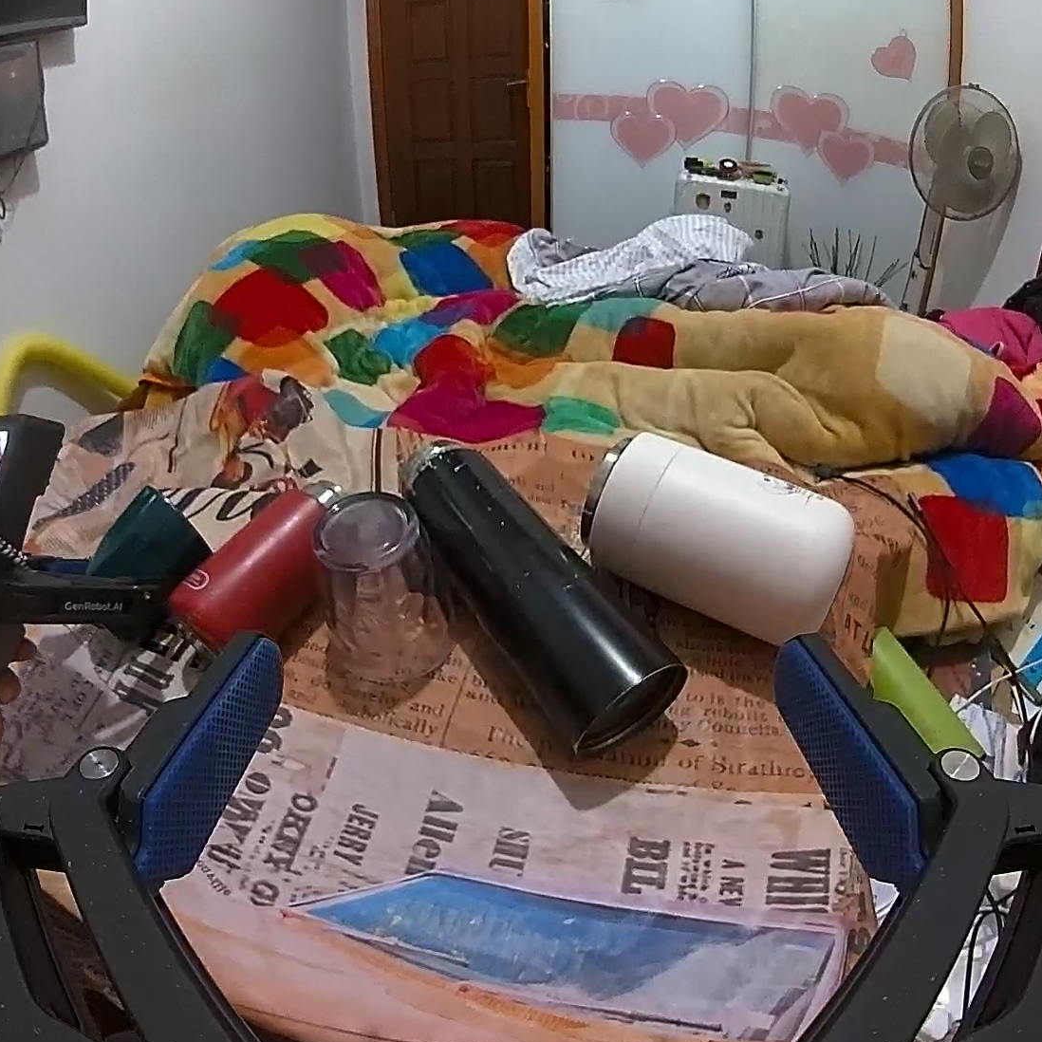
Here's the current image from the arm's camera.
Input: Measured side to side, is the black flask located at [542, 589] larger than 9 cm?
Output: no
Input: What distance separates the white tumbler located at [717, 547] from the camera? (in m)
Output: Maybe 0.28 m.
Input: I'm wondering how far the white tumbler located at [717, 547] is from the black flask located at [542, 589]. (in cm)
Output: Approximately 9 cm.
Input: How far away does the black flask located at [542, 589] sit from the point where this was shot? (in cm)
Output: Maybe 27 cm.
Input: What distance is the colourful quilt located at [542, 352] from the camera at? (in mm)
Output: I'd estimate 791 mm.
